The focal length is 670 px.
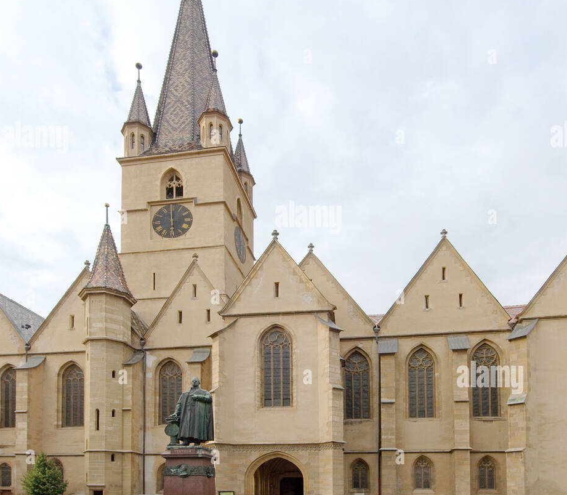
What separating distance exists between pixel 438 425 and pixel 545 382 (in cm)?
637

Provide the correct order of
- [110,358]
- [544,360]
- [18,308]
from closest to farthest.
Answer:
[544,360] < [110,358] < [18,308]

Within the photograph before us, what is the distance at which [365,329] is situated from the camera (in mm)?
37206

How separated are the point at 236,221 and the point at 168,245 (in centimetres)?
596

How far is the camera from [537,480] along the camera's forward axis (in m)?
29.8

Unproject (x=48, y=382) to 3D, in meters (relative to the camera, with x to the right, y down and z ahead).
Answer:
(-13.85, 7.95, 40.03)

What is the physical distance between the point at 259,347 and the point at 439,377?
32.2ft

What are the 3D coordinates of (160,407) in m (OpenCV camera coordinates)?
(-7.07, 9.23, 38.72)

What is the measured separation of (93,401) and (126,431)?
8.28 feet

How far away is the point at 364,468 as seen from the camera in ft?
117

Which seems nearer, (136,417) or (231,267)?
(136,417)

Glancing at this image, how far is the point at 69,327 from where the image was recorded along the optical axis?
133 ft

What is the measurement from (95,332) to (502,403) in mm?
22275

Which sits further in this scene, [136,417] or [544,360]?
[136,417]

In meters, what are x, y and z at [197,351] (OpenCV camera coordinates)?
(-4.86, 5.89, 37.91)

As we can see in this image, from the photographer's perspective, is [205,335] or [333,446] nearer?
[333,446]

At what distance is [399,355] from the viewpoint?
36.1 meters

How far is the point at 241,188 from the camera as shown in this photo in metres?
52.5

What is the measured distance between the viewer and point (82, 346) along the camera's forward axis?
3986 cm

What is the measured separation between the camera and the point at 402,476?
3438 centimetres

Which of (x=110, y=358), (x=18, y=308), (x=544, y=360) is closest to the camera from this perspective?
(x=544, y=360)

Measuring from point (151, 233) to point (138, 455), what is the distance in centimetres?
1587

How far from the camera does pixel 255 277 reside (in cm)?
3546
